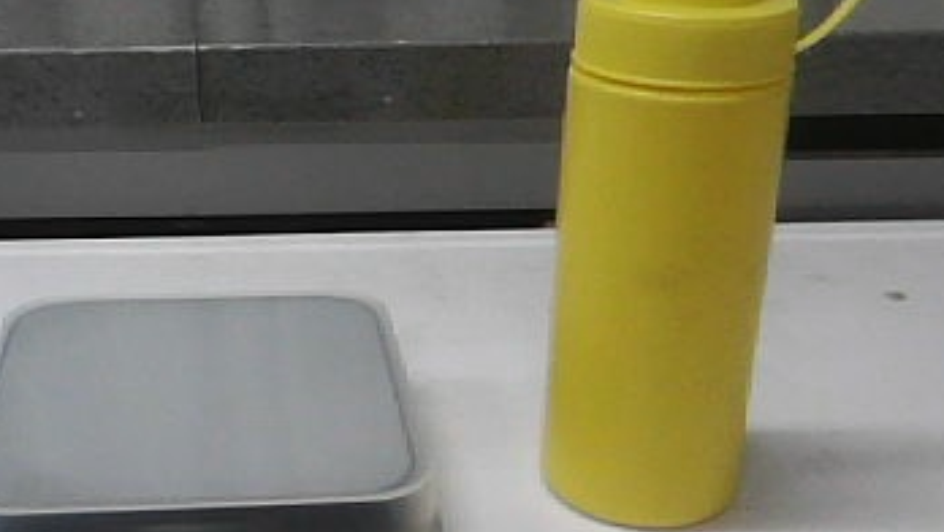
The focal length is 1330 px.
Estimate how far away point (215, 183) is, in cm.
67.3
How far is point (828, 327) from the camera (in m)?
0.55
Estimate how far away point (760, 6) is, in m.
0.37
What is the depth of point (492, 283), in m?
0.60
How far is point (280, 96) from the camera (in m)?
0.64
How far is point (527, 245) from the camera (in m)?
0.64
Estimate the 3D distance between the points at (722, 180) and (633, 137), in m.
0.03
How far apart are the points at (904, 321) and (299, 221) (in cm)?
28.2
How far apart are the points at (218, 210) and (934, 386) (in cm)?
34.1
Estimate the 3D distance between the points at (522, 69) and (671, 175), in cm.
26.4
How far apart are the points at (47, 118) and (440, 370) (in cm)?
24.0
